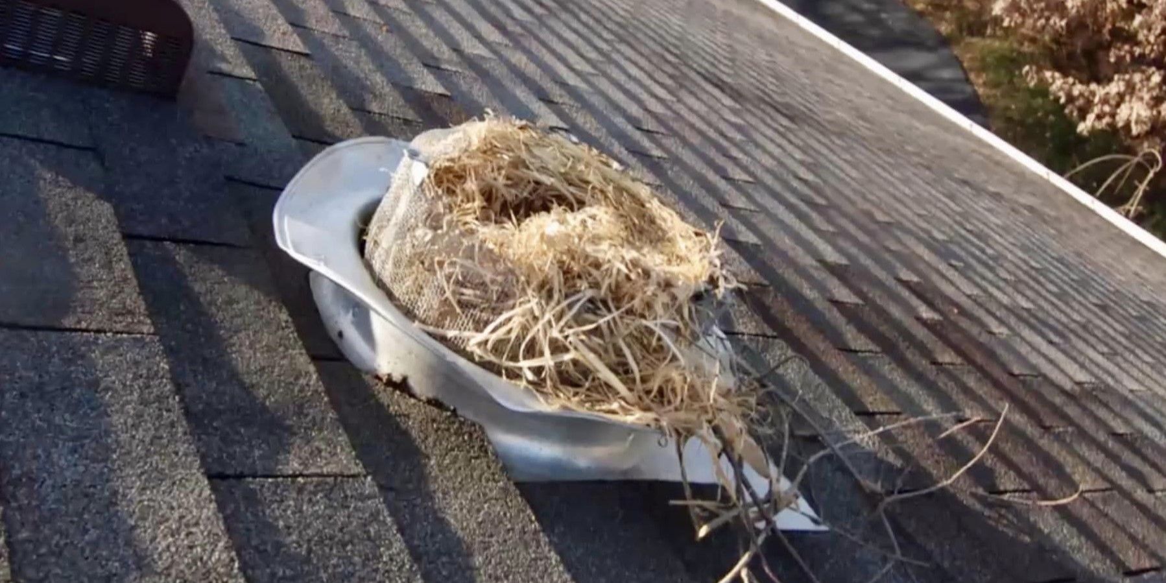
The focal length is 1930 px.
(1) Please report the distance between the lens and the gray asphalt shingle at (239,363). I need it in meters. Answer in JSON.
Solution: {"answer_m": 1.112}
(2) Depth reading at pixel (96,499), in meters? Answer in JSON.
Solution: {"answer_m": 0.957}
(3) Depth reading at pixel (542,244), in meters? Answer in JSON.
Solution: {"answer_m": 1.167}
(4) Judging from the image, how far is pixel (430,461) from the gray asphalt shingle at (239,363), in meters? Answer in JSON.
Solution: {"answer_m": 0.124}
